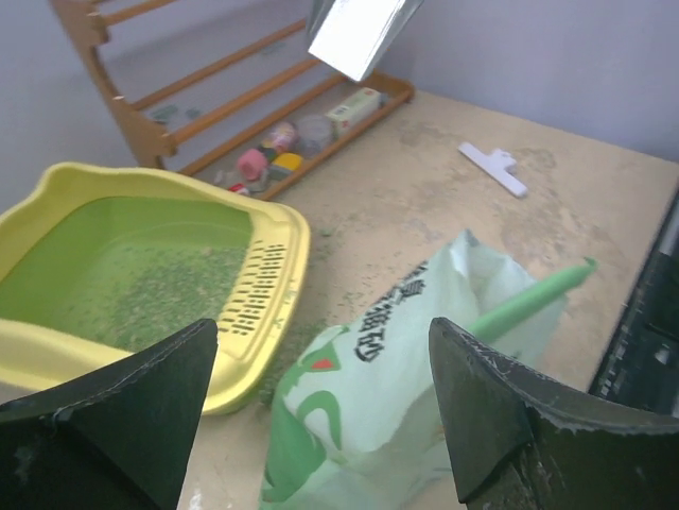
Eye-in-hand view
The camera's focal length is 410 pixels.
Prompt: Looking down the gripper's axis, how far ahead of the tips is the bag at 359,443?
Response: 0.5 centimeters.

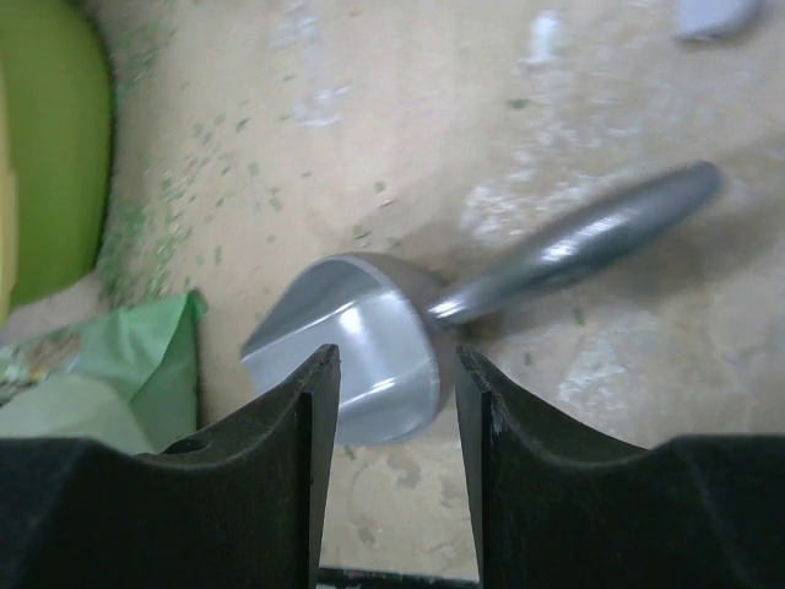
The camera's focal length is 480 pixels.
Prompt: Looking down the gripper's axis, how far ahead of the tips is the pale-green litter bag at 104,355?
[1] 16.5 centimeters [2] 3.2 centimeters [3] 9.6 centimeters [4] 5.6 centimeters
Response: 3

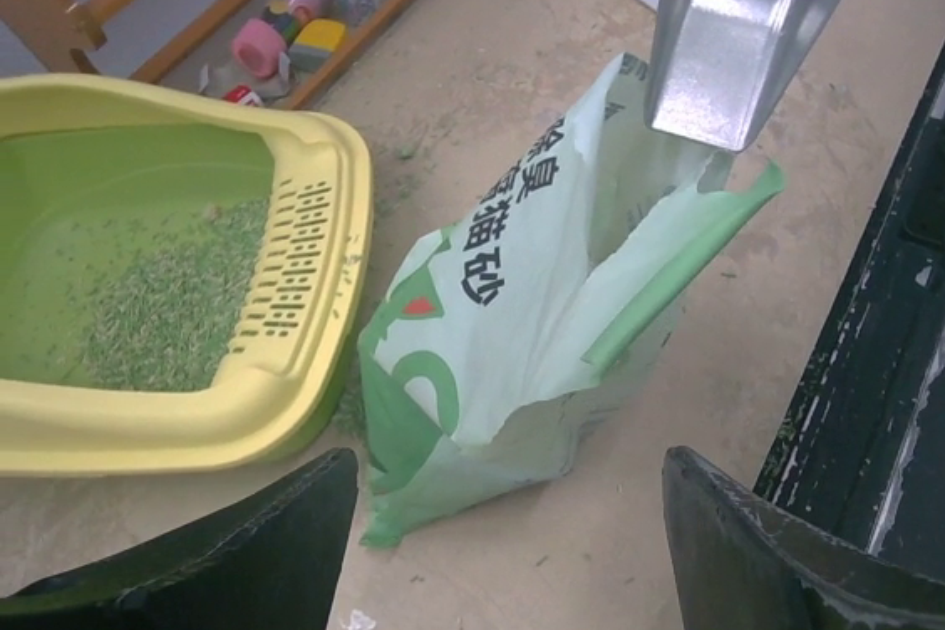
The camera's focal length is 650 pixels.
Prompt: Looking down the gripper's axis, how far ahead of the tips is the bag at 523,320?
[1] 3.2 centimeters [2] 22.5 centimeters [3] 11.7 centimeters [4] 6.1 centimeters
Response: 3

